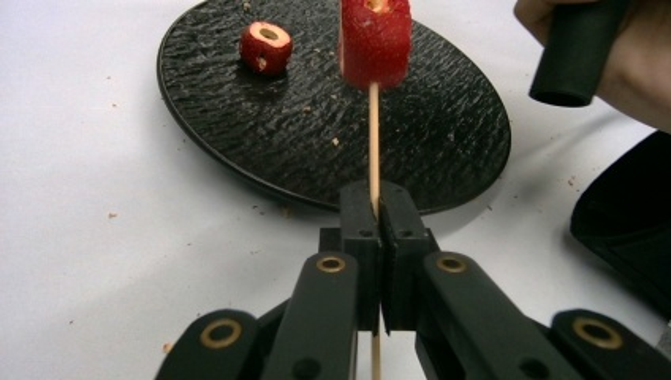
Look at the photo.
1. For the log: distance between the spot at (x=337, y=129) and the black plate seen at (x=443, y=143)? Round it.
roughly 6 centimeters
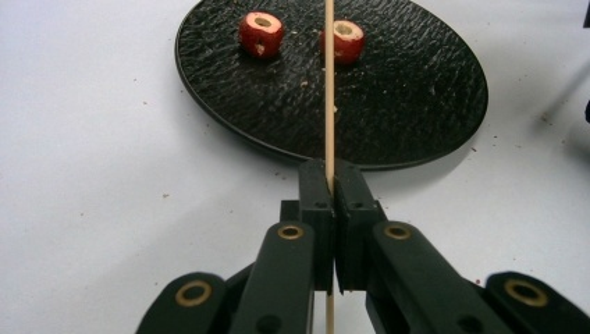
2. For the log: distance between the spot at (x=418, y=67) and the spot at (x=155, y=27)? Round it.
roughly 20 centimeters
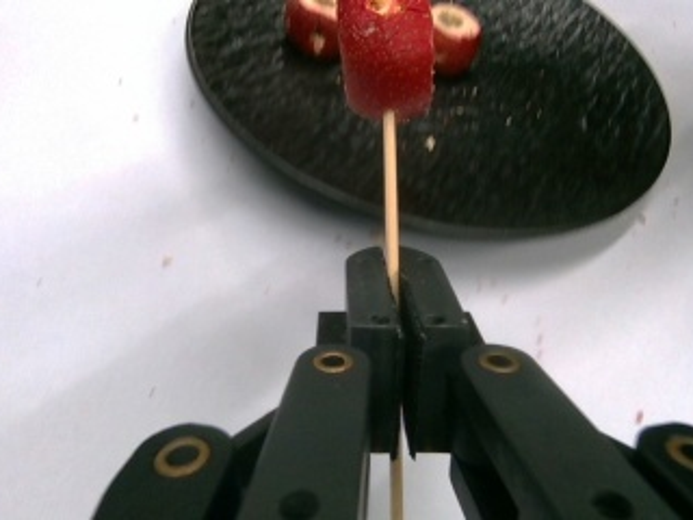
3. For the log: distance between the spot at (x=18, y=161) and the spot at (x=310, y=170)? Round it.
roughly 11 centimeters
